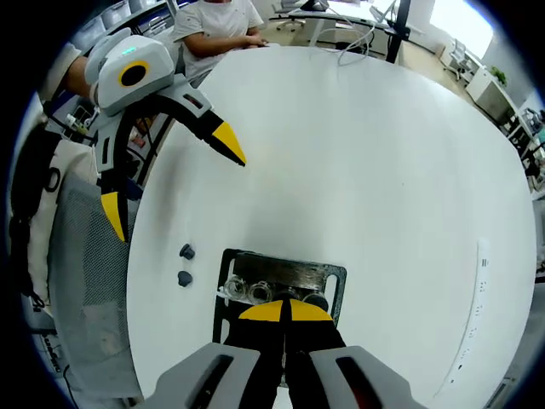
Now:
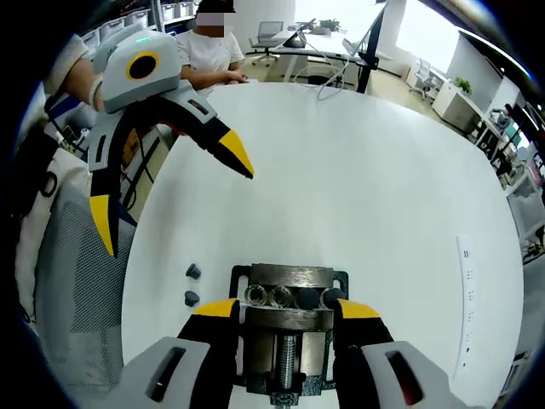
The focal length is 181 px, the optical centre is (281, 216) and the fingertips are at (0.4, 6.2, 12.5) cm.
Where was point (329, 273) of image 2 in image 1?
[320, 272]
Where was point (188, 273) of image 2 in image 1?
[182, 254]
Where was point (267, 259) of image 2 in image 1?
[264, 246]
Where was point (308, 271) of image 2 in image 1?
[297, 268]
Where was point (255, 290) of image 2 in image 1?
[237, 282]
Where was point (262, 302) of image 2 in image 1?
[241, 295]
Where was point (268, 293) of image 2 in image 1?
[249, 287]
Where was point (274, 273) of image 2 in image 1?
[259, 265]
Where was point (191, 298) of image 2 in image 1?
[184, 278]
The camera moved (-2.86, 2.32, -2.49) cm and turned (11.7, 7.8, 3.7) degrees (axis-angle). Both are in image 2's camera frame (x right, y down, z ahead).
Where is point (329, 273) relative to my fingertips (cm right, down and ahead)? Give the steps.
Match in image 1: (320, 272)
Lens distortion: small
Without the rotation = (320, 272) rotated by (-11.7, -7.8, -3.7) degrees = (302, 312)
Parallax in y = 312 − 273 = 39 px
Pixels from centre = 312 − 216 = 96 px
Depth = (focal length × move down − pixels from centre × move ahead) ÷ parallax = (181 × 2.32 − 96 × (-2.49)) ÷ 39 = (419.92 − (-239.04)) ÷ 39 = 658.96 ÷ 39 = 16.9 cm
Right of the camera ≈ 4.8 cm
Down from the camera ≈ 5.6 cm
From the fingertips = (right, down, depth) − fingertips = (4.8, 5.6, 16.9) − (0.4, 6.2, 12.5) = (4.4, -0.6, 4.4) cm
Between the fingers? no
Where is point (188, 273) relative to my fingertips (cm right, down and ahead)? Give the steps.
Match in image 1: (182, 254)
Lens distortion: large, but it has little effect on this depth
Without the rotation = (182, 254) rotated by (-11.7, -7.8, -3.7) degrees = (142, 309)
Parallax in x = 142 − 188 = -46 px
Pixels from centre = 142 − 281 = -139 px
Depth = (focal length × move right − pixels from centre × move ahead) ÷ parallax = (181 × (-2.86) − (-139) × (-2.49)) ÷ (-46) = (-517.66 − 346.11) ÷ (-46) = -863.77 ÷ (-46) = 18.8 cm
Right of the camera ≈ -11.1 cm
Down from the camera ≈ 6.9 cm
From the fingertips = (right, down, depth) − fingertips = (-11.1, 6.9, 18.8) − (0.4, 6.2, 12.5) = (-11.5, 0.7, 6.3) cm
Between the fingers? no
